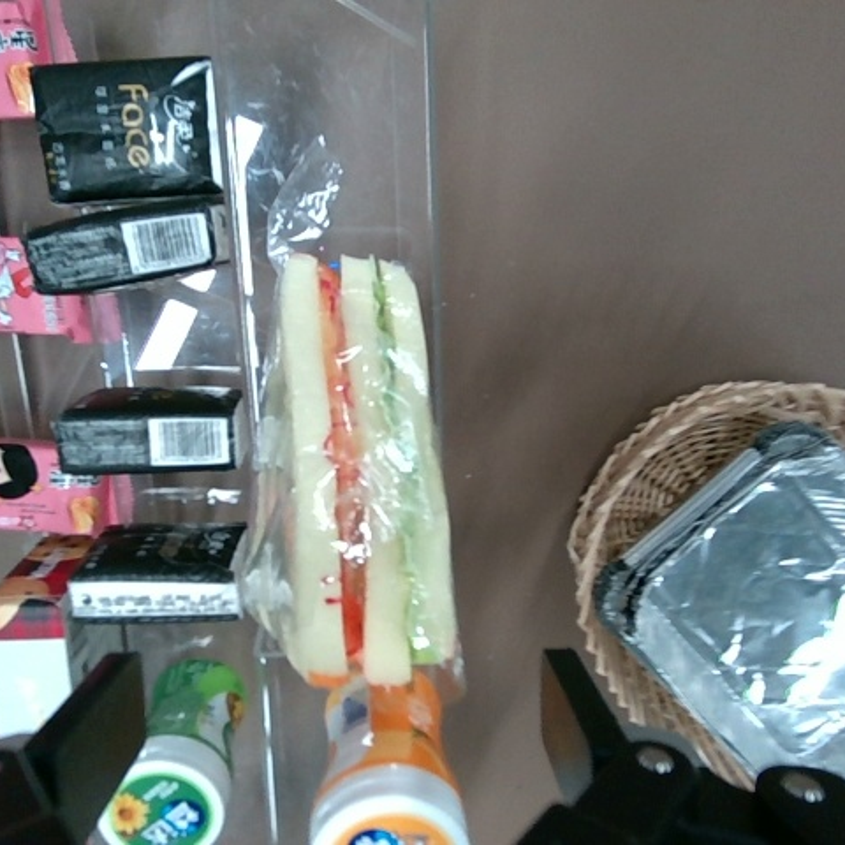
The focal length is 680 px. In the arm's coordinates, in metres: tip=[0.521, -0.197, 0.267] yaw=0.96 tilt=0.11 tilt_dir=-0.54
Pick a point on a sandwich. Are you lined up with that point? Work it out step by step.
Sandwich: at (358, 476)
Going straight down, the gripper lands at: (354, 599)
Offset right in the picture ≈ 0.000 m
Offset up in the picture ≈ 0.026 m
Picture right, in the arm's axes = (cos(yaw), sin(yaw)) = (cos(0.96), sin(0.96)) = (0.574, 0.819)
Picture up, in the arm's axes = (-sin(yaw), cos(yaw)) = (-0.819, 0.574)
Move = offset right · picture right + offset up · picture up = 0.000 · (0.574, 0.819) + 0.026 · (-0.819, 0.574) = (-0.021, 0.015) m
Goal = tip + move = (0.521, -0.197) + (-0.021, 0.015) = (0.500, -0.182) m
Distance to move = √((-0.021)² + 0.015²) = 0.026 m
Lined up (within 0.02 m)? 0.026 ≥ 0.02, so no
